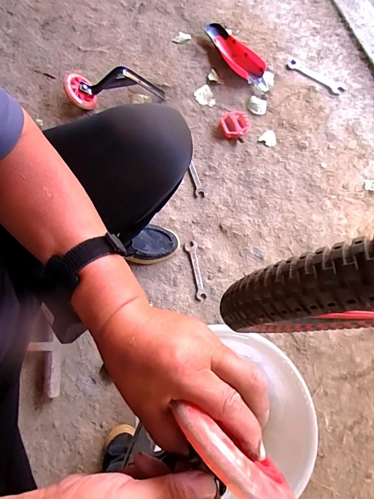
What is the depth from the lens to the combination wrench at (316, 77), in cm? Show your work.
Edge pixels: (286, 62), (344, 92)
Actual span parallel to the image plane ≈ 19.5 cm
Apparent span = √((344 − 286)² + (92 − 62)²) = 65 px
Focal length ≈ 330 px
Depth = focal length × actual span ÷ apparent span = 330 × 19.5 ÷ 65 = 99.0 cm
